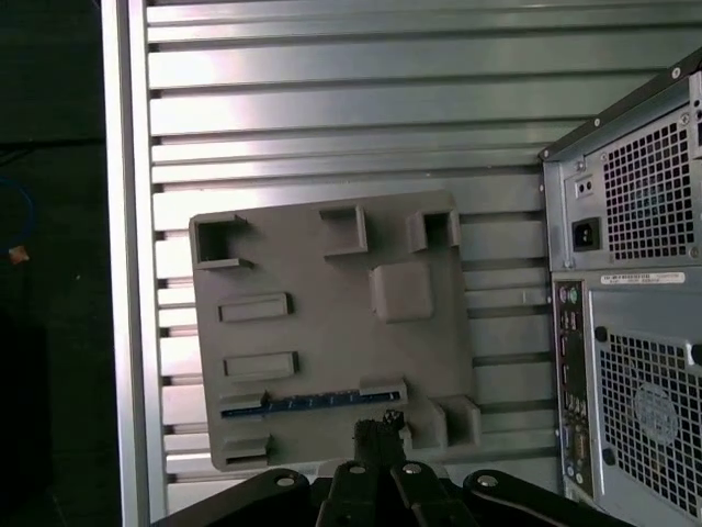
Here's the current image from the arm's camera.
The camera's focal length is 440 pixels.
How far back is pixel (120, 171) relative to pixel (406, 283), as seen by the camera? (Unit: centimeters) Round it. The front-to-back separation from pixel (406, 283) back to pixel (120, 171) is 14 cm.
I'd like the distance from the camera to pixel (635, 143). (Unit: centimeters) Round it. The depth of pixel (635, 143) is 27 cm.
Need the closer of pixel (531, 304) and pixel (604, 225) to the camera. Of pixel (531, 304) and pixel (604, 225), the camera is closer to pixel (604, 225).
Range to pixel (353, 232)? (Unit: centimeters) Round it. Pixel (353, 232) sits 35 cm from the camera.
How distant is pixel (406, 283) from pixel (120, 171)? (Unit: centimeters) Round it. distance from pixel (120, 171) to pixel (406, 283) is roughly 28 cm
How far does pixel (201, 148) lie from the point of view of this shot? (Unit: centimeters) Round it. From the look of it, pixel (201, 148) is 36 cm from the camera.
